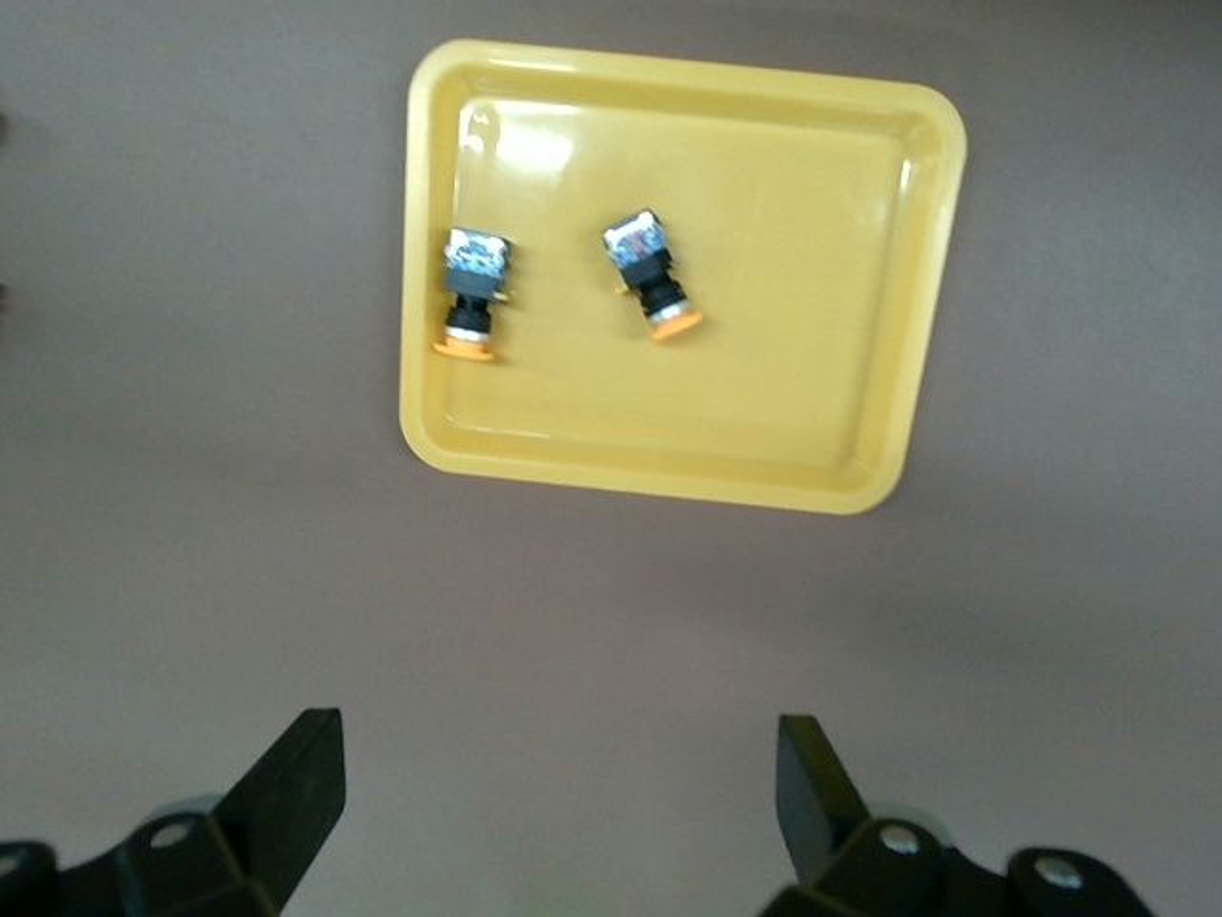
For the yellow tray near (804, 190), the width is 0.335 meters.
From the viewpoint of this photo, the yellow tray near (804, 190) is 0.470 meters away.
